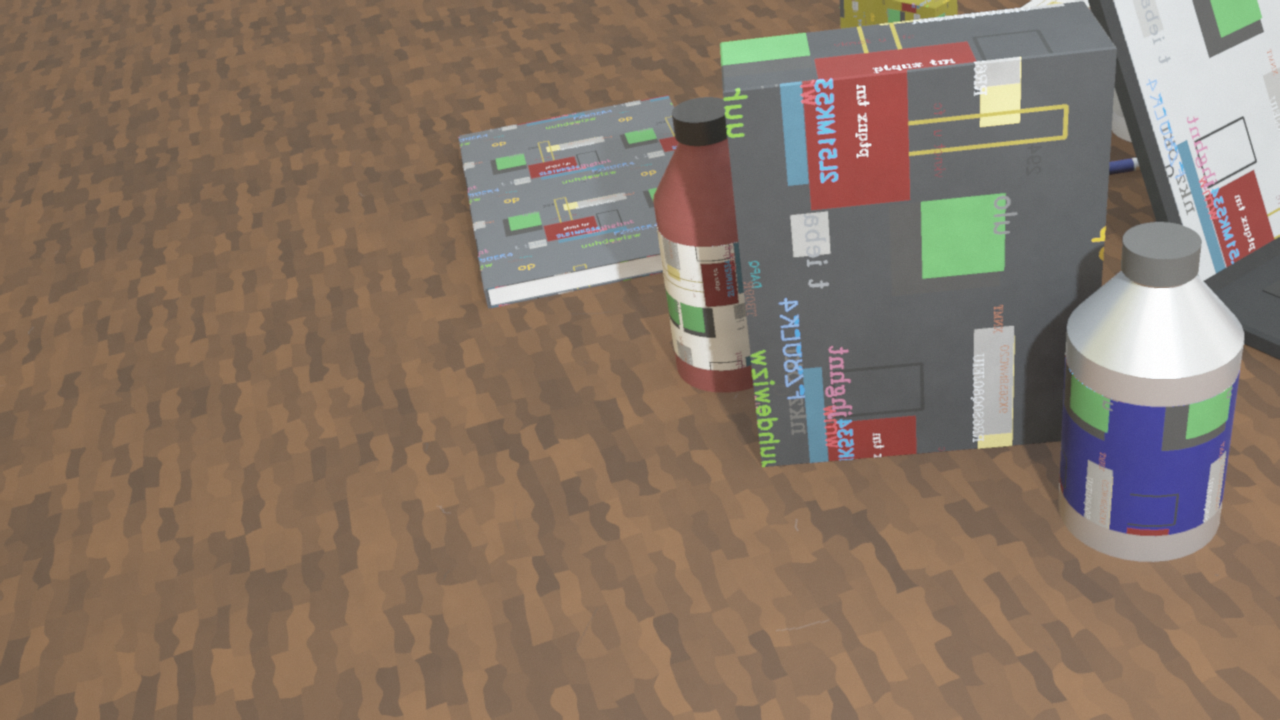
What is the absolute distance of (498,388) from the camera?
788 millimetres

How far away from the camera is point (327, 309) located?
2.916ft

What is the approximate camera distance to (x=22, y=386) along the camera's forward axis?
859 millimetres

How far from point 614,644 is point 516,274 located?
319 mm

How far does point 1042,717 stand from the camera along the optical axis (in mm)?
546

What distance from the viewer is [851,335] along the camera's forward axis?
2.137 ft

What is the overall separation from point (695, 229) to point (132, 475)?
0.34 m

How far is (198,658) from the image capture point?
2.089ft

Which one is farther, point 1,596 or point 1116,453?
point 1,596

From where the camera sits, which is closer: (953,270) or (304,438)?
(953,270)

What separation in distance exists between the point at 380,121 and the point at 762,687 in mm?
700

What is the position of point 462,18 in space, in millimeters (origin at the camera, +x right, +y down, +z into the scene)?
(-169, -325, 1316)

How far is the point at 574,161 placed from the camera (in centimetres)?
99.0

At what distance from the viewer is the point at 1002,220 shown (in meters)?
0.61

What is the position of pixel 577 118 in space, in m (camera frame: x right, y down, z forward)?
(-0.048, -0.184, 1.052)

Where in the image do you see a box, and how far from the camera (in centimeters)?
[918, 226], 61.8 centimeters

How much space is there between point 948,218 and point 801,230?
0.214 ft

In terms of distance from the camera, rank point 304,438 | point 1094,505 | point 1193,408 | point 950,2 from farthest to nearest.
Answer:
point 950,2 → point 304,438 → point 1094,505 → point 1193,408
